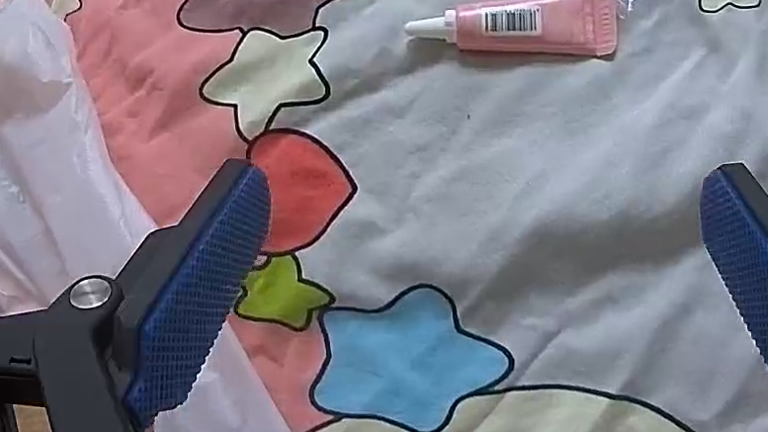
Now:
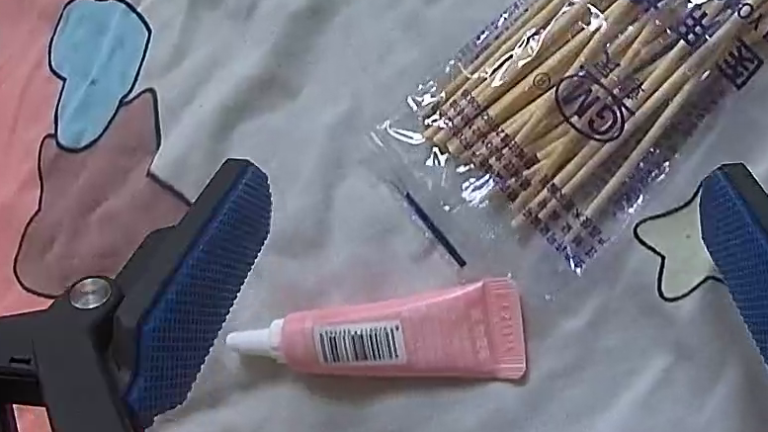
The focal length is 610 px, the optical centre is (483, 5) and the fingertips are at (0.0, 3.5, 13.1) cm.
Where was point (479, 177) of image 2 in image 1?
out of view
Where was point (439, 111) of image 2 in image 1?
out of view
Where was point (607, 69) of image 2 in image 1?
out of view
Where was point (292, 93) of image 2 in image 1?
out of view
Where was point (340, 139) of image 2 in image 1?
out of view
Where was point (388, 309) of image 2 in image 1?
[531, 2]
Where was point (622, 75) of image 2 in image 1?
out of view
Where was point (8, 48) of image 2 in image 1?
out of view
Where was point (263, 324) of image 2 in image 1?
[438, 15]
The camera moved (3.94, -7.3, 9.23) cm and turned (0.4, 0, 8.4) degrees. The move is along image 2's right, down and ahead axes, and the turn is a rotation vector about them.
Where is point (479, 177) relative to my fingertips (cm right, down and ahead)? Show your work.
Match in image 1: out of view, so can't triangulate
Depth ≈ 14.3 cm
Right of the camera = (x - centre x) × depth / focal length = (479 - 483) × 14.3 / 610 = -0.1 cm
Down from the camera = (y - centre y) × depth / focal length = (177 - 5) × 14.3 / 610 = 4.0 cm
Offset = (right, down, depth) - fingertips = (-0.1, 4.0, 14.3) - (0.0, 3.5, 13.1) = (-0.1, 0.5, 1.2) cm
Would the fingertips close on that exact spot? maybe
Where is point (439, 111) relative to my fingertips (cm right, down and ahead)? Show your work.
Match in image 1: out of view, so can't triangulate
Depth ≈ 15.3 cm
Right of the camera = (x - centre x) × depth / focal length = (439 - 483) × 15.3 / 610 = -1.1 cm
Down from the camera = (y - centre y) × depth / focal length = (111 - 5) × 15.3 / 610 = 2.7 cm
Offset = (right, down, depth) - fingertips = (-1.1, 2.7, 15.3) - (0.0, 3.5, 13.1) = (-1.1, -0.8, 2.2) cm
Would the fingertips close on that exact spot? no
